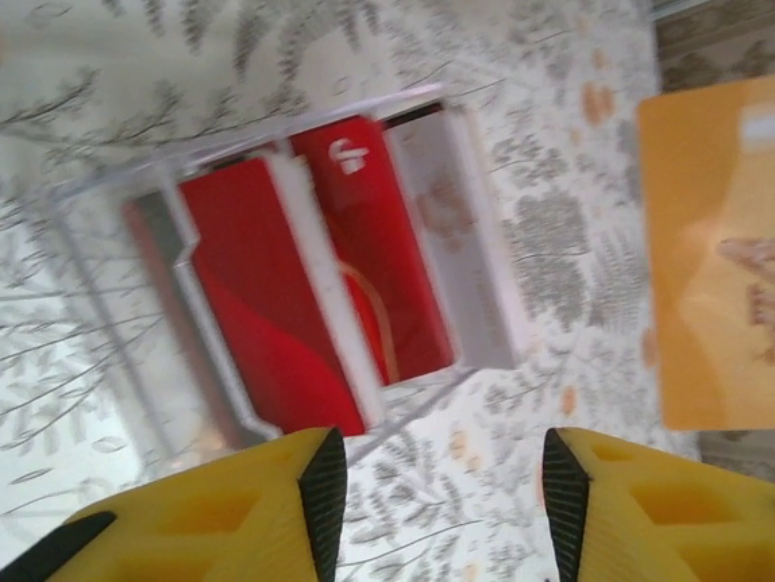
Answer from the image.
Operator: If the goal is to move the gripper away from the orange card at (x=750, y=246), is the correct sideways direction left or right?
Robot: left
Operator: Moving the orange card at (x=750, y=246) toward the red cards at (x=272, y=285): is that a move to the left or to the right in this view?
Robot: left
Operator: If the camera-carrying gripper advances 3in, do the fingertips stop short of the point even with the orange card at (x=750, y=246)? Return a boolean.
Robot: False
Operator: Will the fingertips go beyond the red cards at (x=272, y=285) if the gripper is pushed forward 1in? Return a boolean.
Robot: False
